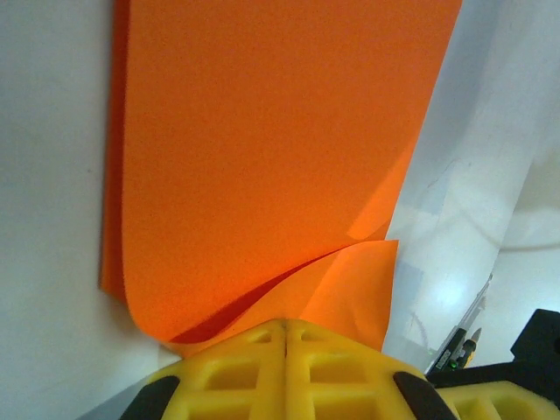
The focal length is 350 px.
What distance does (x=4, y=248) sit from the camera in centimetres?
4.0

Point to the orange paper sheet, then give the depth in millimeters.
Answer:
(262,131), 66 millimeters

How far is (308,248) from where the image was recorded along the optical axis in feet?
0.295

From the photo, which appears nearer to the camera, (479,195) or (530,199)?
(479,195)

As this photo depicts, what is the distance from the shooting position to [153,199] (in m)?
0.054

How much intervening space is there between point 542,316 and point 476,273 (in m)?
0.321

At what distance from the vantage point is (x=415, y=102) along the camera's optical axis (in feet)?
0.350

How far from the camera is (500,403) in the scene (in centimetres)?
10.4

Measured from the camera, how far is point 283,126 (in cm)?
7.0

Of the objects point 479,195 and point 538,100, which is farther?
point 538,100

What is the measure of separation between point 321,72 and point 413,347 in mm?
248

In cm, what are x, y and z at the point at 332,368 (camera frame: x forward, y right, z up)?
(7.2, 1.1, -3.4)

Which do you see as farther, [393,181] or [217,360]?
[393,181]

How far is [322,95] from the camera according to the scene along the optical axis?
0.247 ft

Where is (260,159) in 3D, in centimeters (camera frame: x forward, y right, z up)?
(6.8, -0.4, 1.0)

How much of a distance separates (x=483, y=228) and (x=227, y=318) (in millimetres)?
343

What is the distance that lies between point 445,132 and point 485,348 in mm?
698

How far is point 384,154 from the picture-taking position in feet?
0.340
